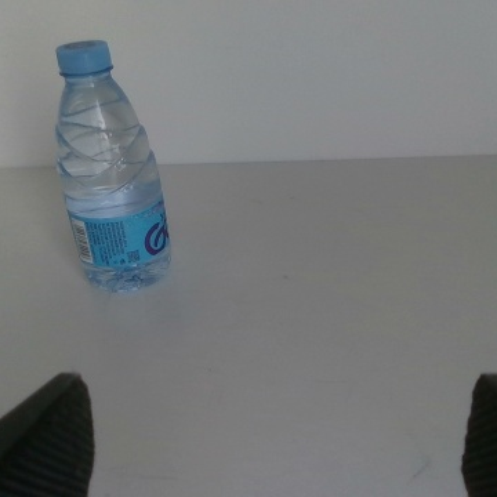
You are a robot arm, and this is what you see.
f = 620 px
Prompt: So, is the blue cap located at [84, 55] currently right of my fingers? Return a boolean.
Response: false

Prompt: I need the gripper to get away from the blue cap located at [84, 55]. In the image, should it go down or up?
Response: down

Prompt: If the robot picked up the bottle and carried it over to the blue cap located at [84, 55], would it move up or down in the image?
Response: up

